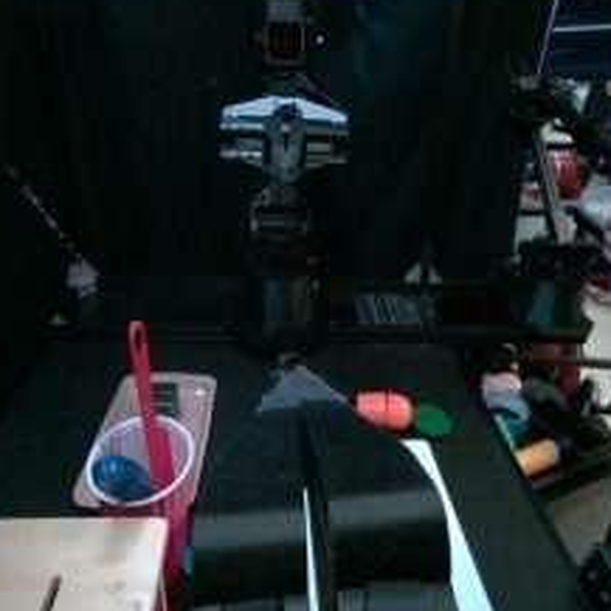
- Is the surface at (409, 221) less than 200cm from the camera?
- Yes
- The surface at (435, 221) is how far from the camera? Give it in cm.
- Approximately 87.0cm.
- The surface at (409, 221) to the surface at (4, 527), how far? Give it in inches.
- Close to 29.5in.
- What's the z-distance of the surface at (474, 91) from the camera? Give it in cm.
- It's 80.7cm away.
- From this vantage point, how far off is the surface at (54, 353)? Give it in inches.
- Roughly 26.9in from the viewpoint.
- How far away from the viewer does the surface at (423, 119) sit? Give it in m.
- The depth is 0.813m.
